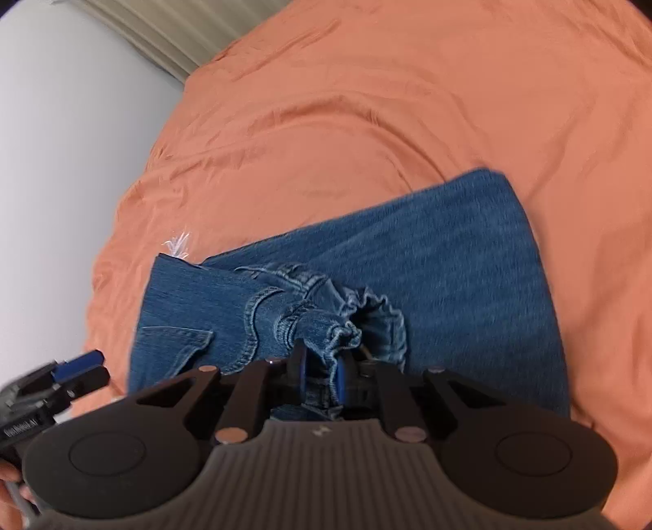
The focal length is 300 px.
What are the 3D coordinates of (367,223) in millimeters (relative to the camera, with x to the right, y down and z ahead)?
(27, -39, 208)

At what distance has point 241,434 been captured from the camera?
5.7 cm

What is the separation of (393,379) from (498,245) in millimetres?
117

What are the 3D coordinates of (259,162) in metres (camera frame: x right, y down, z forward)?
(-0.078, -0.131, 0.316)

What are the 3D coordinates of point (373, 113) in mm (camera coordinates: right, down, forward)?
(41, -154, 249)

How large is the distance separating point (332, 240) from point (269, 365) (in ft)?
0.459

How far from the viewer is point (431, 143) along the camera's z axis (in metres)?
0.209

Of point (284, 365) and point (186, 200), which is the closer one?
point (284, 365)

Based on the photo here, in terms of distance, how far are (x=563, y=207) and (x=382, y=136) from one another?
16.5 centimetres

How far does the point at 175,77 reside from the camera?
4.033ft

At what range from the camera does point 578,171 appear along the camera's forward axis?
133 mm

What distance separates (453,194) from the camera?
0.582 ft

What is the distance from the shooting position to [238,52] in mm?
643

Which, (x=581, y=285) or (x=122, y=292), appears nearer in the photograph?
(x=581, y=285)

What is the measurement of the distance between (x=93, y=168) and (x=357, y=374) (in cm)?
132.7

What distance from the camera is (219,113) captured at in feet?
1.546

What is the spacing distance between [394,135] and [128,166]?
4.161ft

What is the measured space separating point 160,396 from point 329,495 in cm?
5.5

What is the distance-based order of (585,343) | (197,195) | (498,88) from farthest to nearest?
(197,195)
(498,88)
(585,343)

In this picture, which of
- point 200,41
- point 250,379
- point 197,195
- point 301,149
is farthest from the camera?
point 200,41

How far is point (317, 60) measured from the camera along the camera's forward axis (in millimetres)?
358

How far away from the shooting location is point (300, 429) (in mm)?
60
